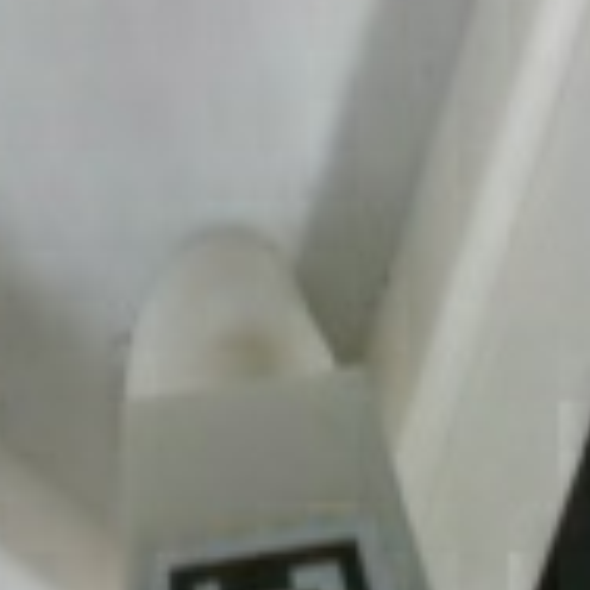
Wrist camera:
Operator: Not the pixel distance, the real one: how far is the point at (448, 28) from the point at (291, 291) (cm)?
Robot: 3.6 cm.
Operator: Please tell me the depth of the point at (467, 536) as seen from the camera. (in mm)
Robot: 146 mm.
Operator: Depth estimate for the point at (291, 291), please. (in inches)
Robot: 6.3 in.
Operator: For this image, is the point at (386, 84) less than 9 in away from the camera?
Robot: Yep.
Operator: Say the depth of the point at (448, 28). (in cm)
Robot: 16.6 cm.
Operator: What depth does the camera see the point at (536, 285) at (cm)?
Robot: 14.4 cm.
